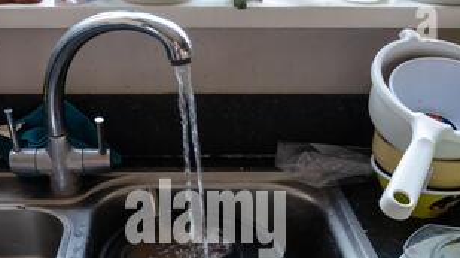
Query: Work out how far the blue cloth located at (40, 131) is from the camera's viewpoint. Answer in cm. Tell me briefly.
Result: 116 centimeters.
